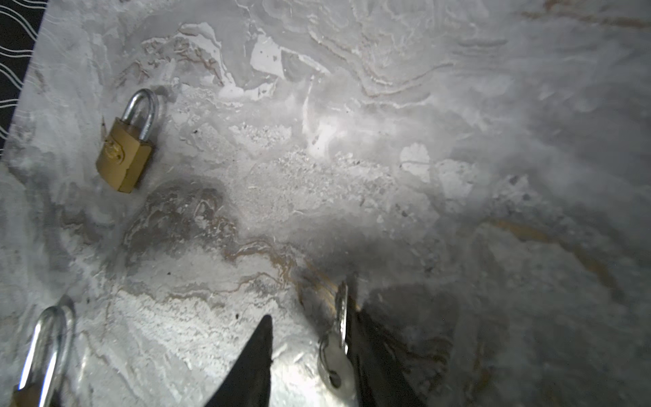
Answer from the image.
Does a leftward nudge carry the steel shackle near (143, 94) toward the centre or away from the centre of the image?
Away from the centre
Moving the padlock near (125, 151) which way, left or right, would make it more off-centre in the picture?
Left
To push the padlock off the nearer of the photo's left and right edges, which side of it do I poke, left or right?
Right
